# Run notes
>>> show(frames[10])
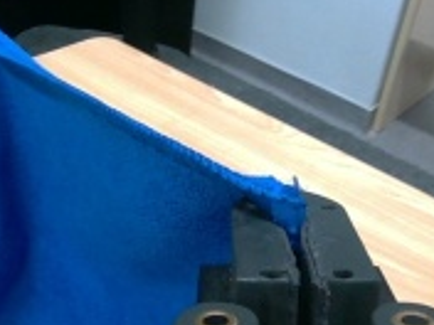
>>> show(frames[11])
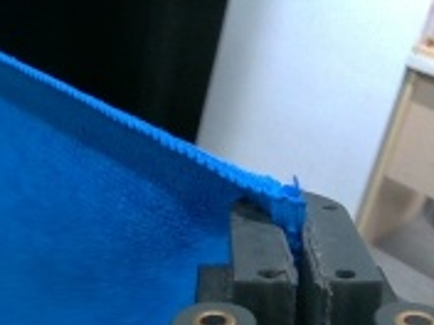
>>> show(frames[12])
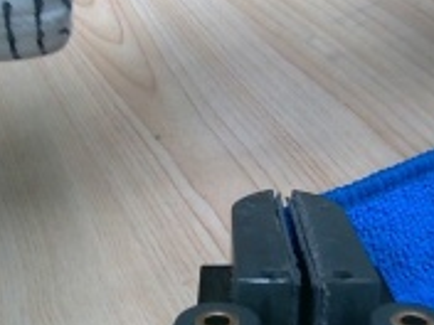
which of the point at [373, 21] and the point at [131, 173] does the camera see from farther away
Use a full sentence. Comparing how far the point at [373, 21] and the point at [131, 173] are from the camera, the farther is the point at [373, 21].
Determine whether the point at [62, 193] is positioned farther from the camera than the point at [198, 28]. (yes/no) No.
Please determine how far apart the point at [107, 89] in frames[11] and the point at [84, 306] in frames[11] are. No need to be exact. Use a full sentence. Taking depth into account, the point at [107, 89] in frames[11] and the point at [84, 306] in frames[11] are 1.7 metres apart.
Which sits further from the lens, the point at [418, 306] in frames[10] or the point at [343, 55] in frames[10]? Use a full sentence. Given the point at [343, 55] in frames[10] and the point at [418, 306] in frames[10], the farther one from the lens is the point at [343, 55] in frames[10].
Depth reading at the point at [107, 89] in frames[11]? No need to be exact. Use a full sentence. The point at [107, 89] in frames[11] sits 1.8 metres from the camera.
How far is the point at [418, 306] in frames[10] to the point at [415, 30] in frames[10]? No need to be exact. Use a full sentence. In the real scene, the point at [418, 306] in frames[10] and the point at [415, 30] in frames[10] are separated by 1.6 metres, point to point.
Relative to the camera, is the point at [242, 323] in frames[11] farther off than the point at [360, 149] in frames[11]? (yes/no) No.
